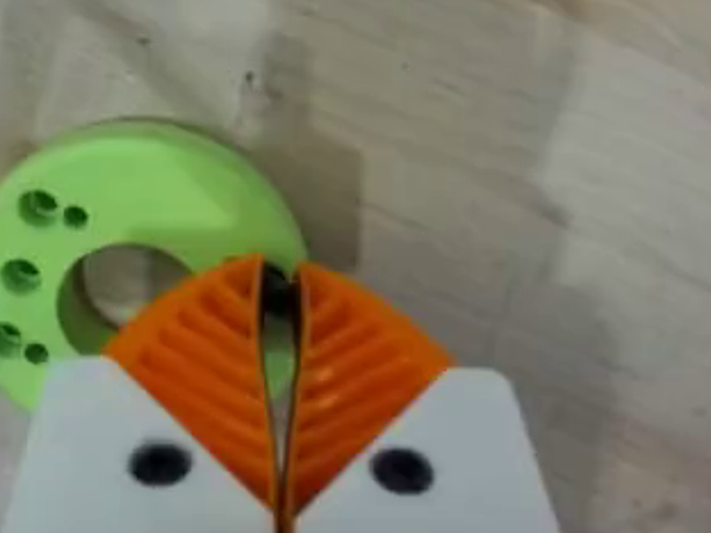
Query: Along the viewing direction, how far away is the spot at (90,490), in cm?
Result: Somewhere near 13.2 cm.
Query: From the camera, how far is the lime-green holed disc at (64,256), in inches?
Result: I'd estimate 7.7 in.
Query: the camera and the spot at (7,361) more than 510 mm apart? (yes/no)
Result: No
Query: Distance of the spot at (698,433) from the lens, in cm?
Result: 25.9 cm or so.
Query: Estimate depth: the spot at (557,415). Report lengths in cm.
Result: It's about 25.2 cm away.
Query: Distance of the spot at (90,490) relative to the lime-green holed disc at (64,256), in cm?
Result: It comes to 7.9 cm.
